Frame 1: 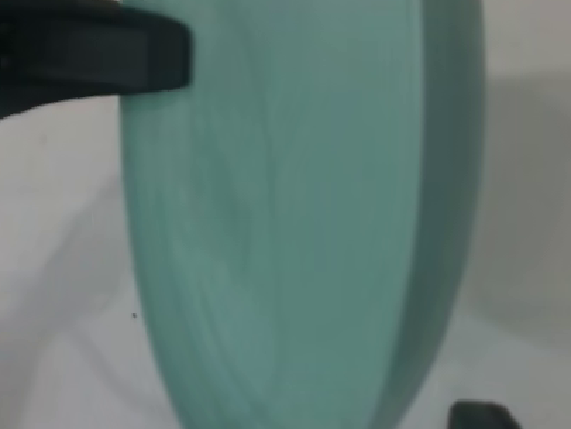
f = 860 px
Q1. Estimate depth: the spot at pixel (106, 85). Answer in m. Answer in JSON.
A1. {"answer_m": 0.288}

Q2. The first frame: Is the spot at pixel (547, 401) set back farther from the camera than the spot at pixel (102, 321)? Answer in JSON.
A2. {"answer": false}

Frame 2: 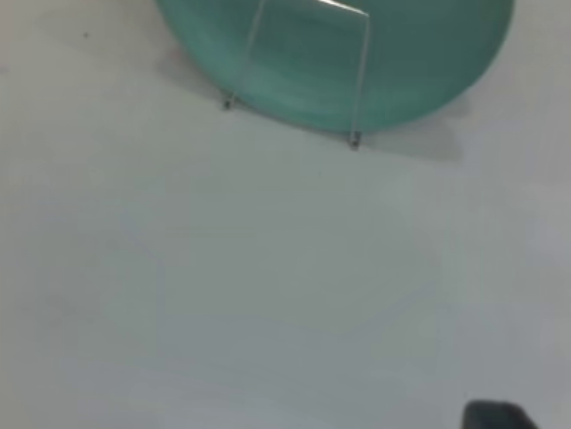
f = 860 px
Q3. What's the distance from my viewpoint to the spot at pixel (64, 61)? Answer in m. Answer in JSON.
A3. {"answer_m": 0.551}

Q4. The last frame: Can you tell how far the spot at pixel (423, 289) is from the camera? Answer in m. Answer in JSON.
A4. {"answer_m": 0.495}

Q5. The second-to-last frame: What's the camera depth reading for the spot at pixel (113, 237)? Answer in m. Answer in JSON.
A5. {"answer_m": 0.538}

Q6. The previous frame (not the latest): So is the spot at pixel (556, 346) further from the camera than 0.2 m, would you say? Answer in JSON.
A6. {"answer": true}

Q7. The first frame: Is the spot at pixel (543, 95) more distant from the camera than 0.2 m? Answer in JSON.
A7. {"answer": true}

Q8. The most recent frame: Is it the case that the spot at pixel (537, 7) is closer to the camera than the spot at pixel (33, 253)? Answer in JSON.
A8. {"answer": false}

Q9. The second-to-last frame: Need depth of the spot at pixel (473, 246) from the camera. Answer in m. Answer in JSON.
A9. {"answer_m": 0.369}

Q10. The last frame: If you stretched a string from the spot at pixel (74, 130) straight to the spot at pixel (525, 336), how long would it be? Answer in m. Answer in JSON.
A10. {"answer_m": 0.292}

